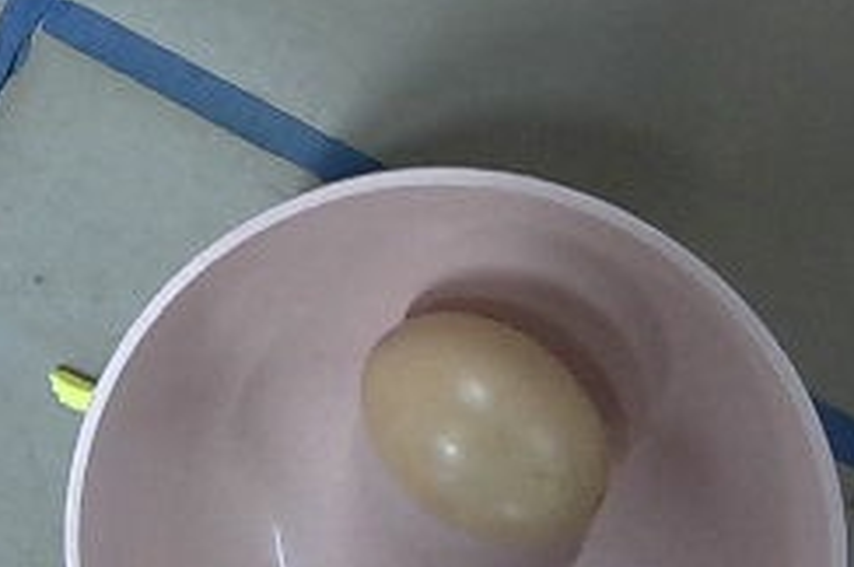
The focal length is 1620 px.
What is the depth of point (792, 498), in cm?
31.7
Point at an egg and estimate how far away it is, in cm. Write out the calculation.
Pixel: (488, 432)
Endpoints: (366, 368), (604, 486)
Size in the image = √((604 − 366)² + (486 − 368)²) = 266 px
Real size ≈ 5.6 cm
Depth = focal length × real size ÷ size in the image = 1620 × 5.6 ÷ 266 = 34.1 cm
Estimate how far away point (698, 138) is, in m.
0.362
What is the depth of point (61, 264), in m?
0.377
